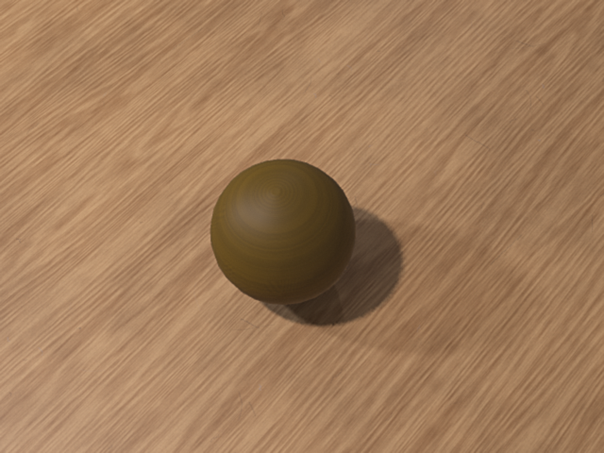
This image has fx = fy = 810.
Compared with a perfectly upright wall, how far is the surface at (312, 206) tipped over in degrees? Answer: 60 degrees.
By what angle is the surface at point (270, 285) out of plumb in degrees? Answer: 14 degrees.
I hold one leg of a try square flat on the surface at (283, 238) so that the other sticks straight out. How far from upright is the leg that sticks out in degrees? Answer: 36 degrees.
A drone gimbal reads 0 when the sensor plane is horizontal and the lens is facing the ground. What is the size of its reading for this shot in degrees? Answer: 31 degrees.
